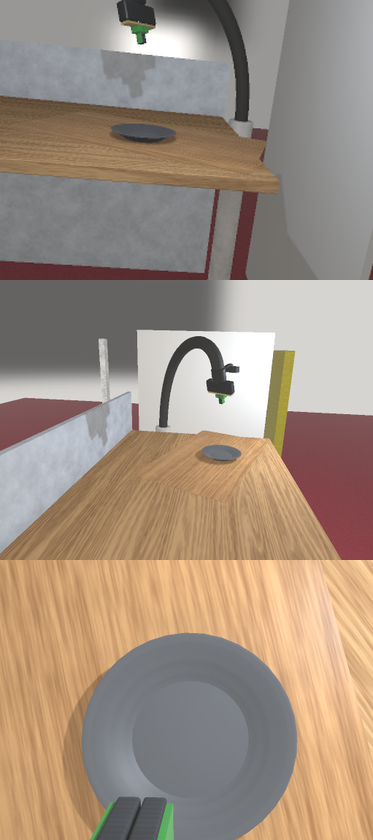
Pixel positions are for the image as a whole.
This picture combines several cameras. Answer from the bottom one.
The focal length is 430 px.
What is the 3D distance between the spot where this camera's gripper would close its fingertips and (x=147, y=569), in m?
0.308

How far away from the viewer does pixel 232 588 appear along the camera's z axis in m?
0.382

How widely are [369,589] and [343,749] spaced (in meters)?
0.144

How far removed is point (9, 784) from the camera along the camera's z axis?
38.1 cm

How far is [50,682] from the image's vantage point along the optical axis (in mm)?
387

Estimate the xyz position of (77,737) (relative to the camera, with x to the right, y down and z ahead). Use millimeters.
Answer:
(-95, 33, 381)

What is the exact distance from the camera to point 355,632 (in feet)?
1.217

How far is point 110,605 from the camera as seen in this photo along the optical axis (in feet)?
1.277

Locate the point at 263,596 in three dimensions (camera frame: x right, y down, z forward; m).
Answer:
(0.068, -0.093, 0.380)

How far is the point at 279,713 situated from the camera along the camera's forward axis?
0.352 m

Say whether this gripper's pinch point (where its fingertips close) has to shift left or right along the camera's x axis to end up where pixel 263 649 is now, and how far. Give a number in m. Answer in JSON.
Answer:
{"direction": "right", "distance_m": 0.081}

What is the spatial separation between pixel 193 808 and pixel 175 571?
0.687 feet

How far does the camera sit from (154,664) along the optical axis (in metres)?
0.368

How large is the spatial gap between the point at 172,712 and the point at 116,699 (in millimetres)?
49

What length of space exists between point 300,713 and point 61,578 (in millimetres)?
247

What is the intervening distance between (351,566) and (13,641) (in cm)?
31.0

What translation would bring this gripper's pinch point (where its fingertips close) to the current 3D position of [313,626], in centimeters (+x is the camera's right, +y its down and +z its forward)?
(12.4, -10.2, 25.0)

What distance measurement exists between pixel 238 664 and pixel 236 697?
1.13 inches

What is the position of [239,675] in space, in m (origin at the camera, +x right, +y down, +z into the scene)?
(0.045, -0.021, 0.362)

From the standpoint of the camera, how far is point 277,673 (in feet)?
1.222

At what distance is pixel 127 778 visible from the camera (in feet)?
1.196
